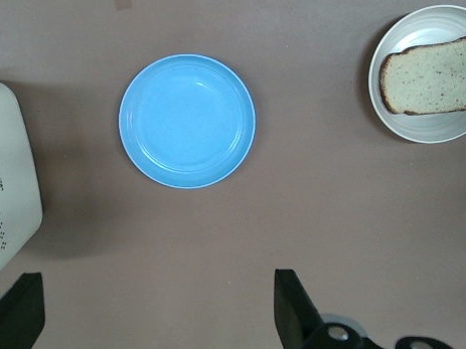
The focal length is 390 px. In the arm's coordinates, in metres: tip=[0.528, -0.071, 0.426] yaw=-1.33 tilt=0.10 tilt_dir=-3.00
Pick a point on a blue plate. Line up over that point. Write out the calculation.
Blue plate: at (186, 118)
Spot straight below the gripper: (182, 120)
Offset right in the picture ≈ 0.006 m
Offset up in the picture ≈ 0.004 m
Picture right, in the arm's axes = (cos(yaw), sin(yaw)) = (cos(-1.33), sin(-1.33)) = (0.238, -0.971)
Picture up, in the arm's axes = (-sin(yaw), cos(yaw)) = (0.971, 0.238)
Move = offset right × picture right + offset up × picture up = 0.006 × (0.238, -0.971) + 0.004 × (0.971, 0.238) = (0.005, -0.005) m
New position = tip + move = (0.528, -0.071) + (0.005, -0.005) = (0.533, -0.076) m
Length of the move = √(0.005² + (-0.005)²) = 0.007 m
Lined up to begin with (within 0.02 m)? 0.007 < 0.02, so yes
